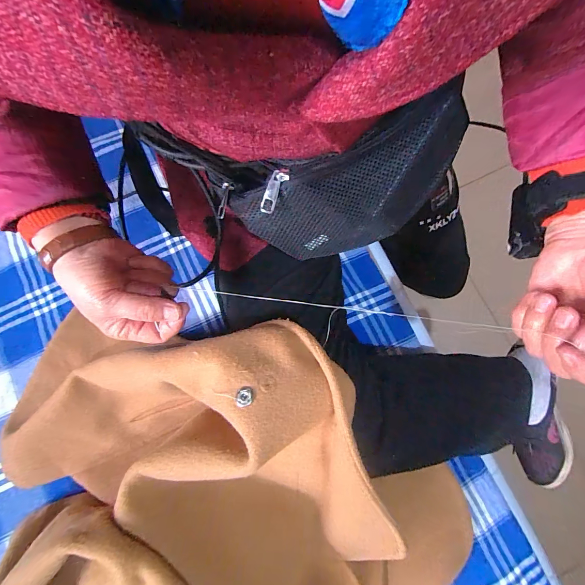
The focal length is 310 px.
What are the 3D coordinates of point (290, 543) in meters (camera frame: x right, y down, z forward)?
(-0.002, 0.257, 0.317)

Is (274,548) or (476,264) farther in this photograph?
(476,264)

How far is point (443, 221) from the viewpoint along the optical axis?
0.487 metres

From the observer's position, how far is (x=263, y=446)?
0.214 meters

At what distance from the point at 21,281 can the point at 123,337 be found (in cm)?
31.9

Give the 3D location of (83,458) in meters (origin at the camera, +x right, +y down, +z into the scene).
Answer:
(-0.273, 0.217, 0.405)

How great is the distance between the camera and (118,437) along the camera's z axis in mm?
406

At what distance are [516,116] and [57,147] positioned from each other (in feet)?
1.289

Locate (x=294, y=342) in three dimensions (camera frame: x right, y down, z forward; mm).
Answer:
(2, 41, 249)

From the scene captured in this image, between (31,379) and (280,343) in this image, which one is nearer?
(280,343)

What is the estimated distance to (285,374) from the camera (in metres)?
0.232

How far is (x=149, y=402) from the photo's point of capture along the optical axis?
392 millimetres

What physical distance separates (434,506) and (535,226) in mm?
365

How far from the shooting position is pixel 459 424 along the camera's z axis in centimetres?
44.4

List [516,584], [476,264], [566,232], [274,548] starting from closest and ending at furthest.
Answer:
[566,232] → [274,548] → [516,584] → [476,264]

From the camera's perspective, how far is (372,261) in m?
0.496

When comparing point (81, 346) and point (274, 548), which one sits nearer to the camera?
point (274, 548)

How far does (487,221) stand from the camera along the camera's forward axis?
22.63 inches

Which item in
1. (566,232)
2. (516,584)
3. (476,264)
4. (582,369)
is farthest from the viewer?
(476,264)

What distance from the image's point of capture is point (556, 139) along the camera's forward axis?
0.237 meters

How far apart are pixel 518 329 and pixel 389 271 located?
270mm

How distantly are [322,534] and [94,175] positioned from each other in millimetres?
418

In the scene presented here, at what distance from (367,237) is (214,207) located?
6.24 inches
